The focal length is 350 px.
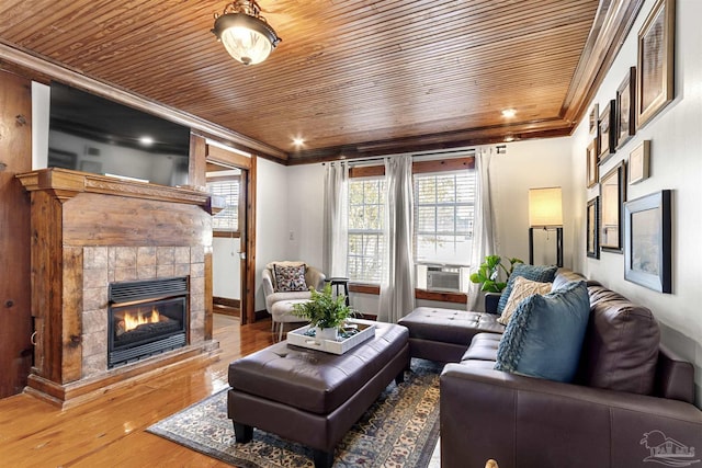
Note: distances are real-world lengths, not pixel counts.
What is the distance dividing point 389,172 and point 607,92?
2675 millimetres

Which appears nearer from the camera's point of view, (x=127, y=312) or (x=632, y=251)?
(x=632, y=251)

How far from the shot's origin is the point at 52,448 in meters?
1.98

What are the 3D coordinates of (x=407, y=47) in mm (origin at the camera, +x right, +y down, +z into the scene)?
(401, -1325, 2465)

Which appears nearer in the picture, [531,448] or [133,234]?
[531,448]

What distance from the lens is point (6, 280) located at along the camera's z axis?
8.38 feet

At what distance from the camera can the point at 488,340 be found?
99.8 inches

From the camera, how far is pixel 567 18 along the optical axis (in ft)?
7.02

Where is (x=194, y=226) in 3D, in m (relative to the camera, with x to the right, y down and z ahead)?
(-1.61, -0.08, 3.56)

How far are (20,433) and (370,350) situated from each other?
2209 mm

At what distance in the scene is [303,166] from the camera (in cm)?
559

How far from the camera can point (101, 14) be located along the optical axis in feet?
7.00

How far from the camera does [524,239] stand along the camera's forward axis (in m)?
4.17

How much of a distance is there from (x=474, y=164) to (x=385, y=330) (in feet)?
8.76

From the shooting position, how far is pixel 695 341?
4.20ft

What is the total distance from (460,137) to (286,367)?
3.66m

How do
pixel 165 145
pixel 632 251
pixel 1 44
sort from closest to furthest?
pixel 632 251 < pixel 1 44 < pixel 165 145

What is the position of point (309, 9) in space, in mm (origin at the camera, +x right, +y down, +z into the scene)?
(-243, -1327, 2047)

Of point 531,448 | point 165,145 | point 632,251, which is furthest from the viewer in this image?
point 165,145

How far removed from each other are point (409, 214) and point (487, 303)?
1613 millimetres

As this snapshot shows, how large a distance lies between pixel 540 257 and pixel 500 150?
1.37m

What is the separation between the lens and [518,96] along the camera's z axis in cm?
336

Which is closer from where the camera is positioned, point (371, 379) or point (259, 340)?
point (371, 379)
